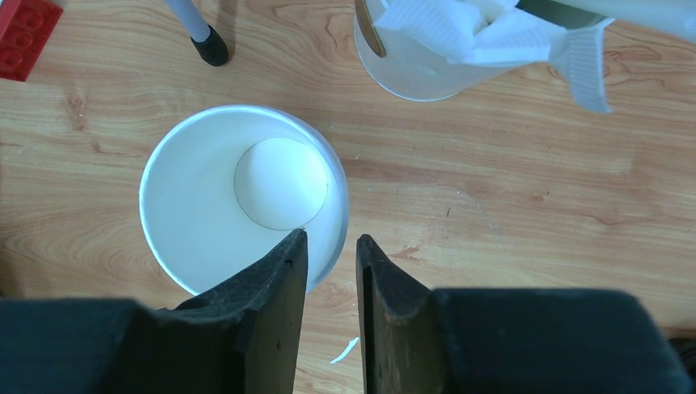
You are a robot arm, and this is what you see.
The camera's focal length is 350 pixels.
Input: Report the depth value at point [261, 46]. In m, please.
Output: 0.262 m
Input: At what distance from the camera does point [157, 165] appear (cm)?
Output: 14.7 cm
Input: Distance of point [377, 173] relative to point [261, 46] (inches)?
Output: 5.1 in
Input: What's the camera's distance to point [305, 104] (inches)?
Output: 10.6 in
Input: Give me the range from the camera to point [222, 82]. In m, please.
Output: 0.267 m
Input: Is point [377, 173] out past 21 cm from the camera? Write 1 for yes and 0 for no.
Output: 1
